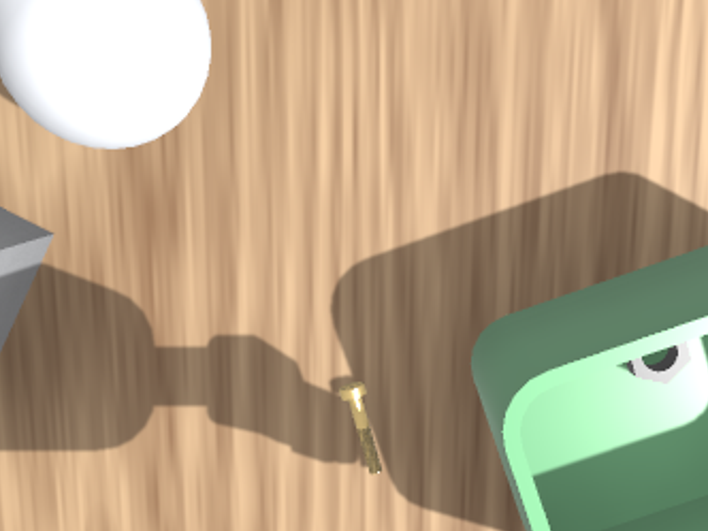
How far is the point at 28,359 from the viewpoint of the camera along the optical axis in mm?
275

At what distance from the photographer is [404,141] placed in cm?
26.6

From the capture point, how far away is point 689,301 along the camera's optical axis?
0.718 feet

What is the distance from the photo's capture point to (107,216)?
27.0cm

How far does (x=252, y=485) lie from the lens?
279mm

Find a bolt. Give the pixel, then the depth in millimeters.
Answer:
(361,423), 270 millimeters

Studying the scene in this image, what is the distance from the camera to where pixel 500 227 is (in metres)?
0.268

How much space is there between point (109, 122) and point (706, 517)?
0.192 metres

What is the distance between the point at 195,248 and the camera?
270 mm

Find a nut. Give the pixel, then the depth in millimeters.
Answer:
[664, 367], 263 millimeters

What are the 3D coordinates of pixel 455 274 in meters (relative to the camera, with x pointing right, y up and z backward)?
(0.029, -0.003, -0.270)

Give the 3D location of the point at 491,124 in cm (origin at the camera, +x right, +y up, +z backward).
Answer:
(3.8, 3.8, -26.5)

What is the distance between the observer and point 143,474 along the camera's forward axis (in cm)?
27.9
